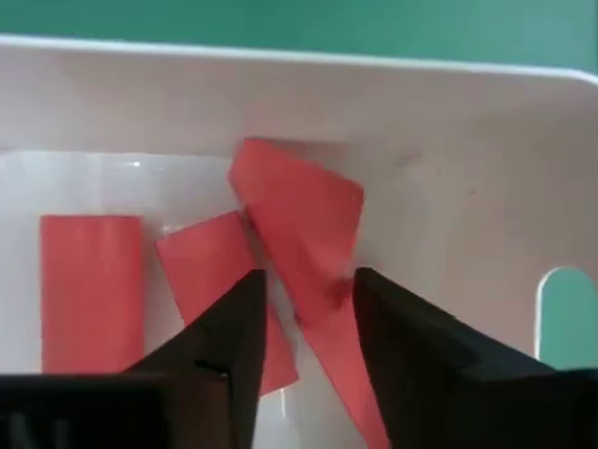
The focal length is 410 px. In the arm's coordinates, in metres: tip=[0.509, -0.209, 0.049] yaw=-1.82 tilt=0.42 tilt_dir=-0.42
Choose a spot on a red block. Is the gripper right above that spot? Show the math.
Red block: at (303, 243)
Spot straight below the gripper: (310, 284)
Error right in the image ≈ -0.003 m
Error up in the image ≈ 0.013 m
Image right, in the arm's axes = (cos(yaw), sin(yaw)) = (cos(-1.82), sin(-1.82)) = (-0.247, -0.969)
Image up, in the arm's axes = (-sin(yaw), cos(yaw)) = (0.969, -0.247)
Move = error right × image right + error up × image up = -0.003 × (-0.247, -0.969) + 0.013 × (0.969, -0.247) = (0.013, 0.000) m
Goal = tip + move = (0.509, -0.209) + (0.013, 0.000) = (0.522, -0.209) m
Length of the move = √(0.013² + 0.000²) = 0.013 m
Lined up (within 0.02 m)? 0.013 < 0.02, so yes
